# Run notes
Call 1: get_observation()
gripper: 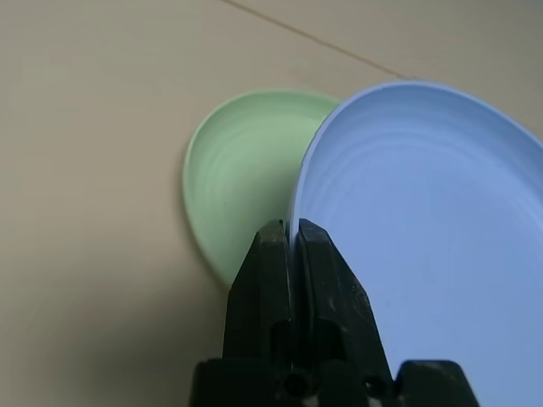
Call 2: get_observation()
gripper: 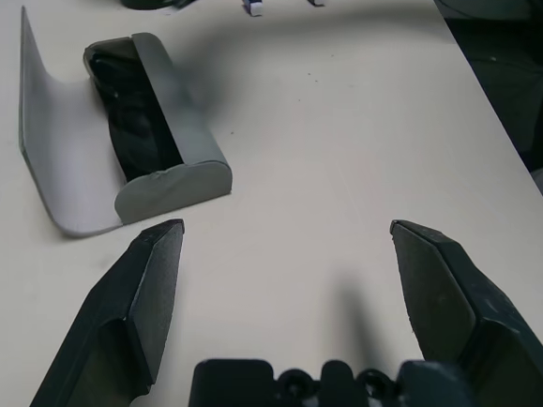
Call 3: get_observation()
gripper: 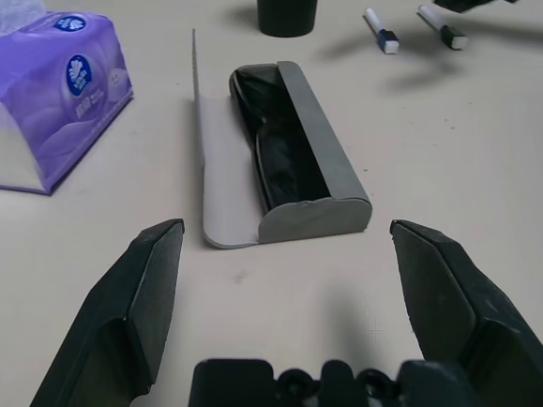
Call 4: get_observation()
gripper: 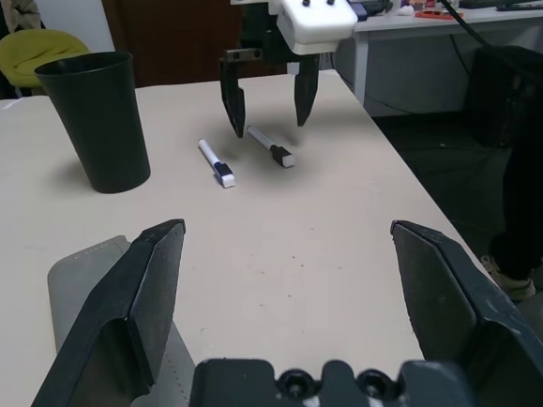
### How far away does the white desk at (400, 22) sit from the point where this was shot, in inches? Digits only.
52.6

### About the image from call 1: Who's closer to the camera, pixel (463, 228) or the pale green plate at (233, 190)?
pixel (463, 228)

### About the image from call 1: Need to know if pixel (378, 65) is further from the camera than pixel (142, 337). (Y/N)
Y

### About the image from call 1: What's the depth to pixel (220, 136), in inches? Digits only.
10.4

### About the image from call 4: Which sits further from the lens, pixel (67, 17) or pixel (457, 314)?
pixel (67, 17)

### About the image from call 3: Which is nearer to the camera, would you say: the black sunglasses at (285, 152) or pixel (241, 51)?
black sunglasses at (285, 152)

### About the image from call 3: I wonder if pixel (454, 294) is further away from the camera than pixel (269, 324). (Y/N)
N

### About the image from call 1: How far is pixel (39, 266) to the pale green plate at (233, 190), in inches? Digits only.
4.6

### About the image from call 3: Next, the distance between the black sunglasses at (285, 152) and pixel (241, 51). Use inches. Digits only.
8.0

